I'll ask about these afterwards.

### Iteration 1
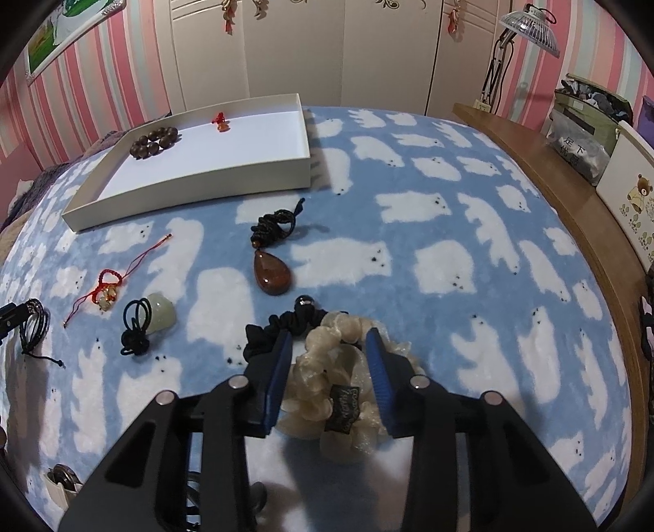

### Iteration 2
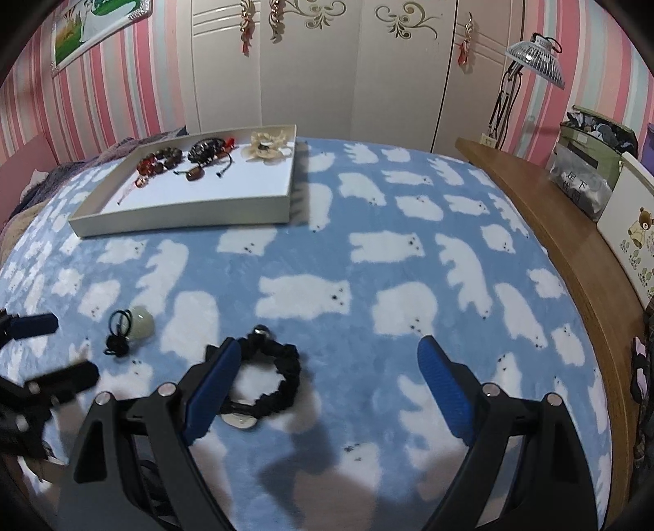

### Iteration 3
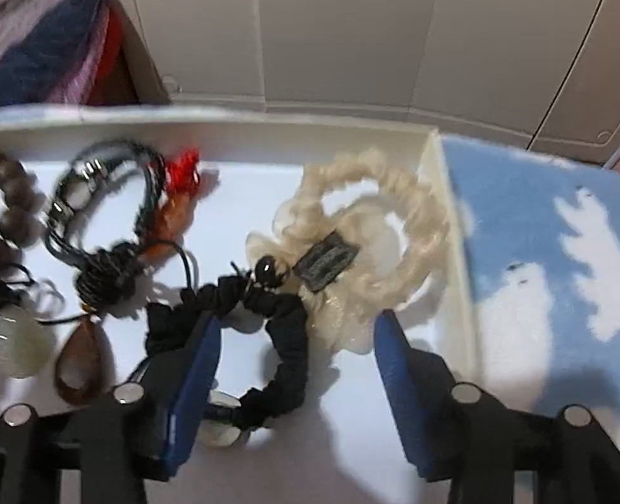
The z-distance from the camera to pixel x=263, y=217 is 18.3 centimeters.
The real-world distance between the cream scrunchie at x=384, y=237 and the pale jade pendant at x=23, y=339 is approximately 16.6 centimeters.
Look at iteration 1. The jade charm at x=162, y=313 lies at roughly 15.4 centimeters from the camera.
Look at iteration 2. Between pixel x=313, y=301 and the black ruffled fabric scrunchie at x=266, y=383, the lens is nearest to the black ruffled fabric scrunchie at x=266, y=383.
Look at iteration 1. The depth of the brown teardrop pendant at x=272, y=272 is 17.1 centimeters.
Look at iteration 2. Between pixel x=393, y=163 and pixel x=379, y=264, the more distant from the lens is pixel x=393, y=163.
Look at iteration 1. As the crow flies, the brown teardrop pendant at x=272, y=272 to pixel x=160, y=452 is 13.9 centimeters.
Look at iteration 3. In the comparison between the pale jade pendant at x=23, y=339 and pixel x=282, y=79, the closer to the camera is the pale jade pendant at x=23, y=339.
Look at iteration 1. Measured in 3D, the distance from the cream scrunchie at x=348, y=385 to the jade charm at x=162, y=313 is 14.0 centimeters.
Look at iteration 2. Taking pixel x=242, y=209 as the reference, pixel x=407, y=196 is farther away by 6.1 centimeters.
